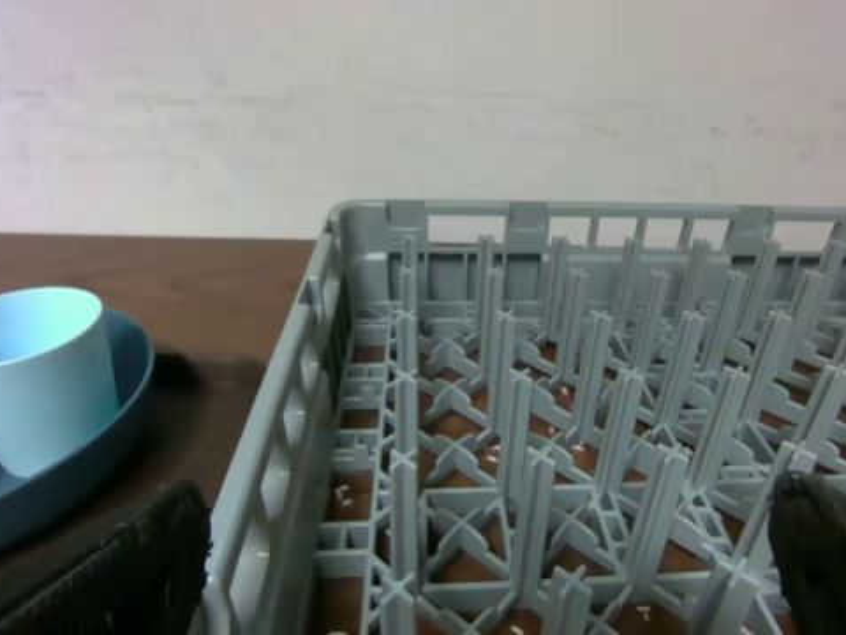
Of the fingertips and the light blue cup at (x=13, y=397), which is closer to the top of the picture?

the light blue cup at (x=13, y=397)

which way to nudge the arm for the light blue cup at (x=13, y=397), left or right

left

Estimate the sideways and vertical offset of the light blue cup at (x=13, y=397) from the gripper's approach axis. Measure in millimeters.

left: 218mm, down: 74mm

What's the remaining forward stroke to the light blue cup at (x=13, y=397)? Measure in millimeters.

approx. 152mm

